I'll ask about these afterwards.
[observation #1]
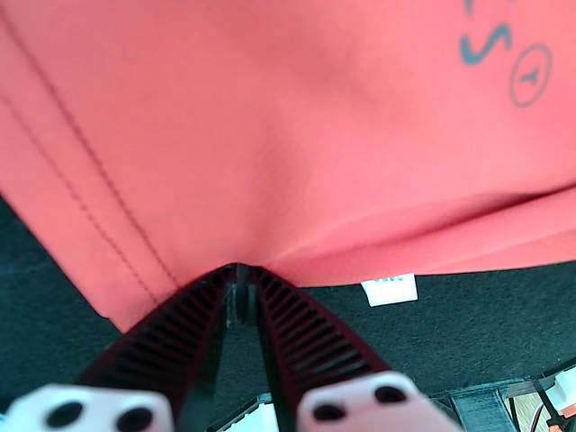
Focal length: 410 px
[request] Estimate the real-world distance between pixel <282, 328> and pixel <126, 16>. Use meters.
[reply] The 3D distance between pixel <282, 328> and pixel <126, 16> comes to 0.071 m.
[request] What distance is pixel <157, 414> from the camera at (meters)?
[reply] The distance from the camera to pixel <157, 414> is 0.071 m.
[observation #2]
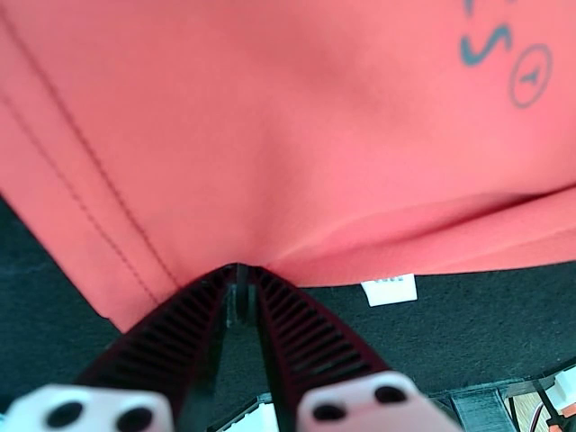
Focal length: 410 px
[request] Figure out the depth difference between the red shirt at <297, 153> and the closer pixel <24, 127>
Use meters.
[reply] Behind pixel <24, 127>, at a greater camera distance, sits the red shirt at <297, 153>, by 0.021 m.
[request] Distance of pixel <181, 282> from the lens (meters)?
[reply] Measured from the camera, pixel <181, 282> is 0.120 m away.
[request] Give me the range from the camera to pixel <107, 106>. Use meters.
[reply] Looking through the camera, pixel <107, 106> is about 0.079 m away.
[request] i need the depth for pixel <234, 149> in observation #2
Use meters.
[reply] The distance between the lens and pixel <234, 149> in observation #2 is 0.095 m.
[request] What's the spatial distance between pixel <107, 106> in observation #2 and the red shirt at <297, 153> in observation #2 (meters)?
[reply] Measured in 3D, the distance from pixel <107, 106> in observation #2 to the red shirt at <297, 153> in observation #2 is 0.043 m.
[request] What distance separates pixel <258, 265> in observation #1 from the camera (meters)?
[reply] The camera's distance to pixel <258, 265> in observation #1 comes out to 0.124 m.
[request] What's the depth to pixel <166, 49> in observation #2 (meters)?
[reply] The distance between the lens and pixel <166, 49> in observation #2 is 0.074 m.
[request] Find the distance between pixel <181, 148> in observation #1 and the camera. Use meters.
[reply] The depth of pixel <181, 148> in observation #1 is 0.090 m.
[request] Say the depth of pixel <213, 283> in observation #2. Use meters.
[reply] Measured from the camera, pixel <213, 283> in observation #2 is 0.116 m away.
